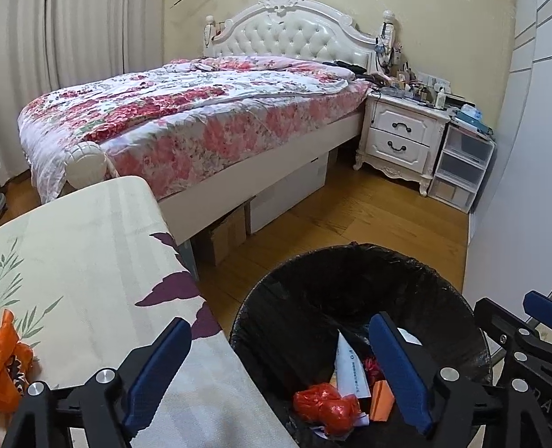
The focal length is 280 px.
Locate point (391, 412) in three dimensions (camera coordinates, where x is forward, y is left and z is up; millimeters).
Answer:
(232, -130, -207)

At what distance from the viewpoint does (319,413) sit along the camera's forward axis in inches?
9.13

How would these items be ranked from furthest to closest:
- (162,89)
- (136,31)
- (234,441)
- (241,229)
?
(136,31)
(241,229)
(162,89)
(234,441)

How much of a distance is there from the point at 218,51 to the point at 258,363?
2903 millimetres

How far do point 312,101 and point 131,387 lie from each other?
3.834 ft

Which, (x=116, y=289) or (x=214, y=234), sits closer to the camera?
(x=116, y=289)

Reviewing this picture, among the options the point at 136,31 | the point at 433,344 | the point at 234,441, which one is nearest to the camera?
the point at 234,441

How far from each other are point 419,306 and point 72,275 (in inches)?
14.84

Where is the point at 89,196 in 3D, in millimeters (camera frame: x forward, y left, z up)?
(279, 227, 39)

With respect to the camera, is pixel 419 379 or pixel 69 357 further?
pixel 69 357

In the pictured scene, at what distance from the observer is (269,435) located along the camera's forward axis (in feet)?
0.365

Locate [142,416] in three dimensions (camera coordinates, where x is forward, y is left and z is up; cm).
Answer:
(6.0, 4.1, -5.7)

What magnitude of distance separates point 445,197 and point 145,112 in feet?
5.596

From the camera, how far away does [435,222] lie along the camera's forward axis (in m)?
1.371

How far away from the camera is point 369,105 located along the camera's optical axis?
5.014 ft

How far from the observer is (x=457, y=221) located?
1.397 m

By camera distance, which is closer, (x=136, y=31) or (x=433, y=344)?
(x=433, y=344)

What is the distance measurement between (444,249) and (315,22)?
1893 millimetres

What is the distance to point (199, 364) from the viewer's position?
5.52 inches

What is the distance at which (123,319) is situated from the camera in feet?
0.510

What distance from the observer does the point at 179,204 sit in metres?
0.725

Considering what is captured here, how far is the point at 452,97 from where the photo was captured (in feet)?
4.595

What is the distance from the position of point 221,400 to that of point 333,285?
24.1 cm
